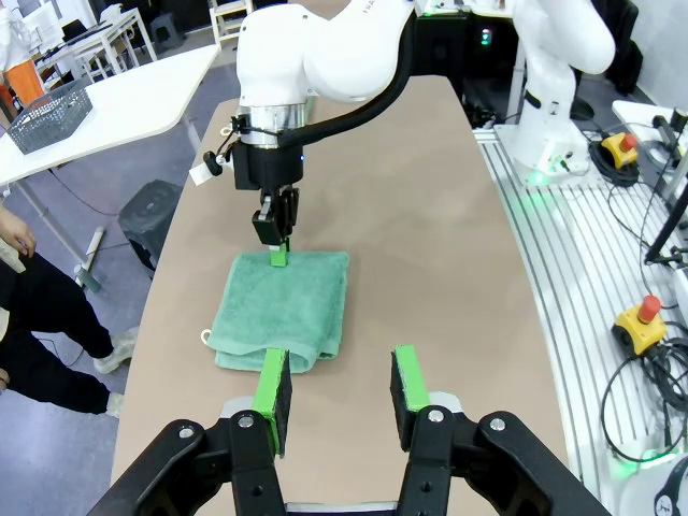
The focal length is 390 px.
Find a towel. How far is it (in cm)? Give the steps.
Location: (282, 306)
Opposite edges: (219, 306), (343, 314)
Span in pixels = √((343 - 219)² + (314 - 306)²) = 124 px
True span ≈ 17.7 cm
Depth = focal length × true span / span in pixels = 390 × 17.7 / 124 = 55.7 cm
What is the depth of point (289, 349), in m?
0.482
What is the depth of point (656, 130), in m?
0.793
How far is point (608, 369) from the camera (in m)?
0.549
